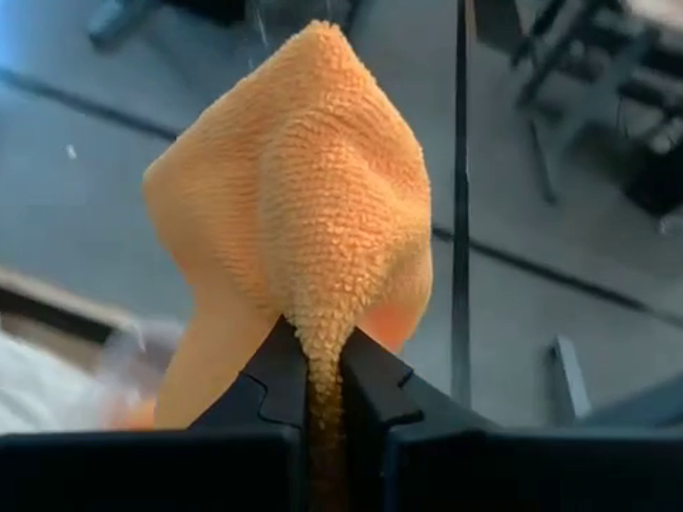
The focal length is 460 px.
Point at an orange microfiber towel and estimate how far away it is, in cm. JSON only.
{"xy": [288, 198], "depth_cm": 10.5}
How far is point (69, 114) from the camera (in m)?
1.96
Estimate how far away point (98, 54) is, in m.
2.26
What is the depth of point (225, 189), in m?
0.12
